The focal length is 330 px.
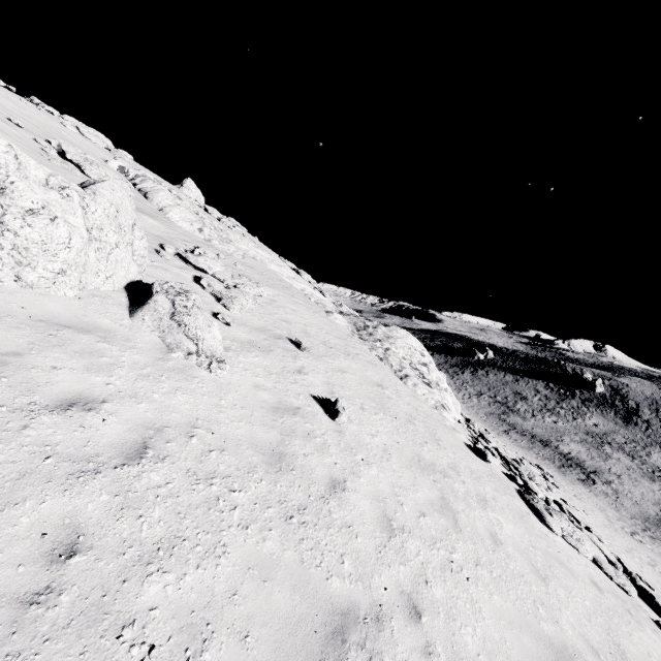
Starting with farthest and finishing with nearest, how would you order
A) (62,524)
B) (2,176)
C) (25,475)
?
(2,176)
(25,475)
(62,524)

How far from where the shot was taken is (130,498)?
3.80 meters

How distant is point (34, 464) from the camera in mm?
3592

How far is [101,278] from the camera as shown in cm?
748

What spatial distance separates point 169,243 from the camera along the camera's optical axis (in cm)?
1389

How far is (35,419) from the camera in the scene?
159 inches

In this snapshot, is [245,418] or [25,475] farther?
[245,418]

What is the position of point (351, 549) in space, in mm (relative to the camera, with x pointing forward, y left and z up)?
(4844, -310, -3217)

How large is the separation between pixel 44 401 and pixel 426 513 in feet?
22.3

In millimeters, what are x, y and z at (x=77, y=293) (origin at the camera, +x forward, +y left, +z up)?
(6828, 5217, 757)

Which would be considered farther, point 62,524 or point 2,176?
point 2,176

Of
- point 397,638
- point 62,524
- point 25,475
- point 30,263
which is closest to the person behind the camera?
point 62,524

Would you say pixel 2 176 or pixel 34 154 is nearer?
pixel 2 176

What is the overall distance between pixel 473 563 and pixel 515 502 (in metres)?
5.97

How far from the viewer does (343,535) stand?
5.01m

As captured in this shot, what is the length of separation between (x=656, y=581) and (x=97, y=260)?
1069 inches

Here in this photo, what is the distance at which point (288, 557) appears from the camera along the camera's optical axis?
418 cm

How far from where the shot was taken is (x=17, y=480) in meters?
3.36

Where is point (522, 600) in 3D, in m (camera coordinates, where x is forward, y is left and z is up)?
(5.92, -3.43, -4.84)

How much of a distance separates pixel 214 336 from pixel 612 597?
500 inches

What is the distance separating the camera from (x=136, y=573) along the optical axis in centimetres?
318

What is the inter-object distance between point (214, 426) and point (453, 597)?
465cm

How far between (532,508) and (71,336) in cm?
1400
